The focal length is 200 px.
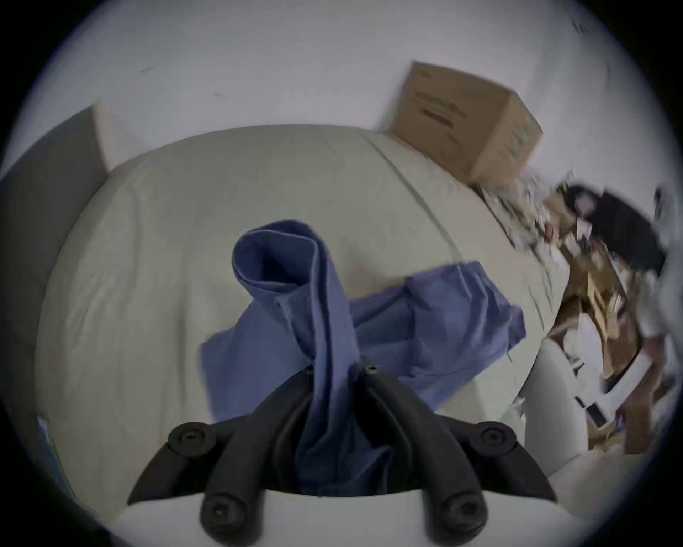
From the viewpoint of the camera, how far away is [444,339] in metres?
0.244

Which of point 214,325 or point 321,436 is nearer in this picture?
point 321,436

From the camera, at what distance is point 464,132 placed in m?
0.609

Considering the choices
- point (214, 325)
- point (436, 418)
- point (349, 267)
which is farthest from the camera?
point (349, 267)

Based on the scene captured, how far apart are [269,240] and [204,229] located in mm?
259

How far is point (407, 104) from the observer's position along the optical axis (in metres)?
0.804

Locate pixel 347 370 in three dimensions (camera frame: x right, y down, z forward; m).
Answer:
(0.003, 0.047, 0.091)

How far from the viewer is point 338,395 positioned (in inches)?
3.22

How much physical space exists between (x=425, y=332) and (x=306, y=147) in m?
0.633

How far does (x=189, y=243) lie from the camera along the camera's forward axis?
0.268 meters

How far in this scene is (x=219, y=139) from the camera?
564mm

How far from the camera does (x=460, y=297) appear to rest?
0.298 m

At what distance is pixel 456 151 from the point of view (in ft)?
2.226

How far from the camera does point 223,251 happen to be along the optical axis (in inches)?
10.74

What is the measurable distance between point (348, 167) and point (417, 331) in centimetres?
46.6

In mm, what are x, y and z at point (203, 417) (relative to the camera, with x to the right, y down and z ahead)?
(-143, 148, 142)

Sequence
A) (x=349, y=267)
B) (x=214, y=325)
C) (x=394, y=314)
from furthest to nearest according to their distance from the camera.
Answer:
1. (x=349, y=267)
2. (x=394, y=314)
3. (x=214, y=325)

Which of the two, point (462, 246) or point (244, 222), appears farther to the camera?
point (462, 246)

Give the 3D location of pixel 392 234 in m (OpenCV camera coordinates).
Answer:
(0.094, -0.074, 0.366)

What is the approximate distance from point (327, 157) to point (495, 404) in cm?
68.9

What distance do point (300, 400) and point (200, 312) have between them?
0.702 ft

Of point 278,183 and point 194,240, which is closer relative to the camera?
point 194,240

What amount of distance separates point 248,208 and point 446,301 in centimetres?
37.6
